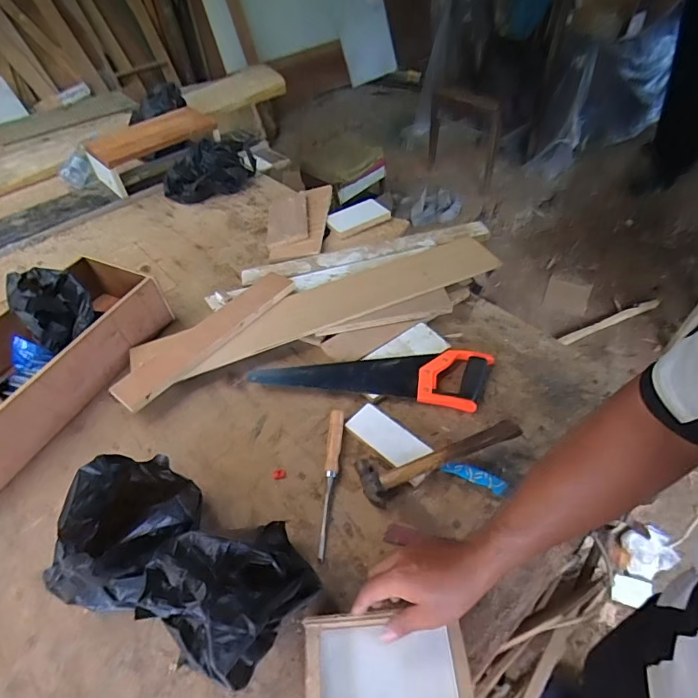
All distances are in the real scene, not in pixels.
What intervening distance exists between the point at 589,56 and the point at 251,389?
2.465 m

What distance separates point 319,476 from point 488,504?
0.854ft

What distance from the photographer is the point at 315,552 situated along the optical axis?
630 mm

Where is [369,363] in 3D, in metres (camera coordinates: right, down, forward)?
(0.037, 0.026, 0.825)

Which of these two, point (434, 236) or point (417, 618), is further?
point (434, 236)

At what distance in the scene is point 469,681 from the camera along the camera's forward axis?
1.606 ft

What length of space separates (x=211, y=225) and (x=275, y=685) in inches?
41.60

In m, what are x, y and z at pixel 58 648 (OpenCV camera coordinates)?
(-0.370, 0.381, 0.567)

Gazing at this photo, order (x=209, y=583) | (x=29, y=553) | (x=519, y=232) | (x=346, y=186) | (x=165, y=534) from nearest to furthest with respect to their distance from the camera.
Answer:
(x=209, y=583), (x=165, y=534), (x=29, y=553), (x=346, y=186), (x=519, y=232)

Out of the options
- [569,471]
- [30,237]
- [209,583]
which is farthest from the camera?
[30,237]

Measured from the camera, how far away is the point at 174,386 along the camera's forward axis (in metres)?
0.818

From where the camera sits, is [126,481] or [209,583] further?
[126,481]

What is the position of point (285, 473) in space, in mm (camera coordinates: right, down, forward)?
(-102, 200, 712)

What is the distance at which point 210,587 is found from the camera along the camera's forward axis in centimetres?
48.9

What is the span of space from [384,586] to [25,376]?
2.562ft

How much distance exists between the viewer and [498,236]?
2390 millimetres

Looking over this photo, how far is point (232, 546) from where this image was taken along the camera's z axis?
20.55 inches

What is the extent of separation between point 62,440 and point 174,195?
0.807 metres

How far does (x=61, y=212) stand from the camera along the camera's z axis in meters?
1.291

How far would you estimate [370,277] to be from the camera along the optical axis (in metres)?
0.944

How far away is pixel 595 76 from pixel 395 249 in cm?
206.6

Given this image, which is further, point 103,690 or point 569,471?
point 103,690

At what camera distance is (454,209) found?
8.190ft
